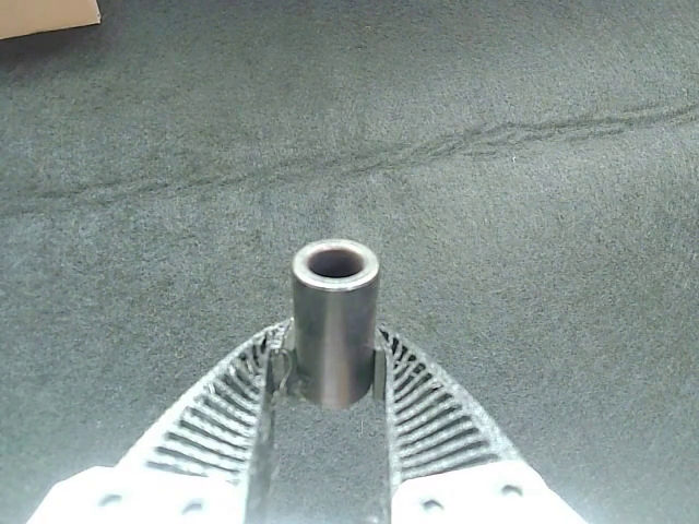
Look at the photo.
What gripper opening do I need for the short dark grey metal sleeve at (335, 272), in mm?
roughly 18 millimetres
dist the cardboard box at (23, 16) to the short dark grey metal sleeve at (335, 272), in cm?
roughly 25.0 centimetres
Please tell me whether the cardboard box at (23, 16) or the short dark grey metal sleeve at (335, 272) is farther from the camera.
the cardboard box
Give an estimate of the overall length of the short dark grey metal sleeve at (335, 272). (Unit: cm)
roughly 4.0 centimetres
